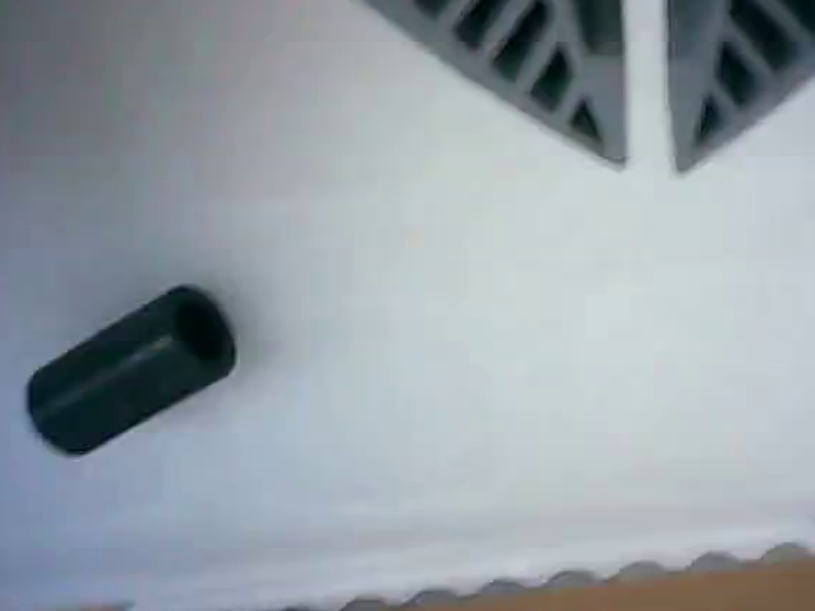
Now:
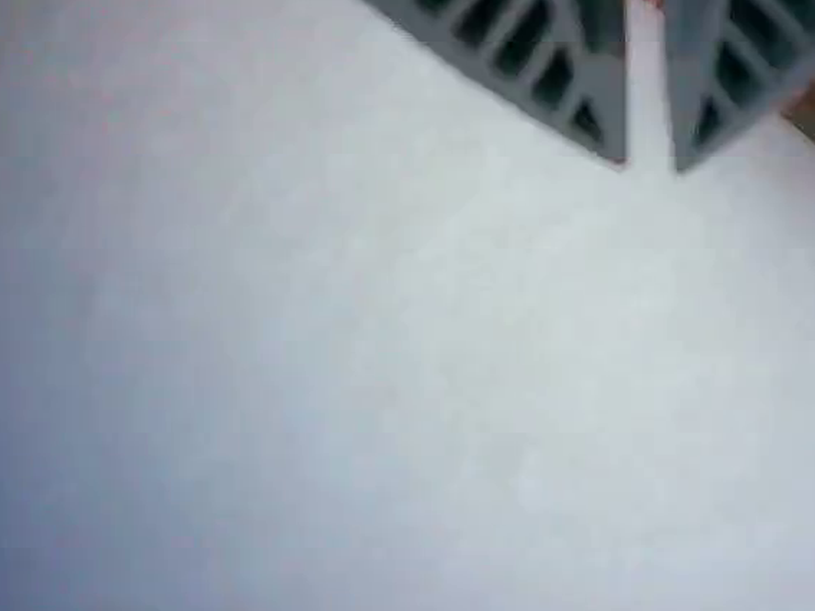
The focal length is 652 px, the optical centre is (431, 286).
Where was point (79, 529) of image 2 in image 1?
out of view
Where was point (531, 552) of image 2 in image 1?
out of view
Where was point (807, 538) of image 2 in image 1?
out of view
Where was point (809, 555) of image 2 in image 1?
out of view
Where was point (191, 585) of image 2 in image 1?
out of view
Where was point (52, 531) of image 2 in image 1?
out of view
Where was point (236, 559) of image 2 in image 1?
out of view
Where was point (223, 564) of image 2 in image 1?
out of view
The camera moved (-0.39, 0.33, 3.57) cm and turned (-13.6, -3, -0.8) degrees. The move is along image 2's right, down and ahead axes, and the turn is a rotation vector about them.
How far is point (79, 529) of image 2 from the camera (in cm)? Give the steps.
Match in image 1: out of view, so can't triangulate
Depth by eye ≈ 15.6 cm
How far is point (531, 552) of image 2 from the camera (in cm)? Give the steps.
Match in image 1: out of view, so can't triangulate
Depth by eye ≈ 16.0 cm
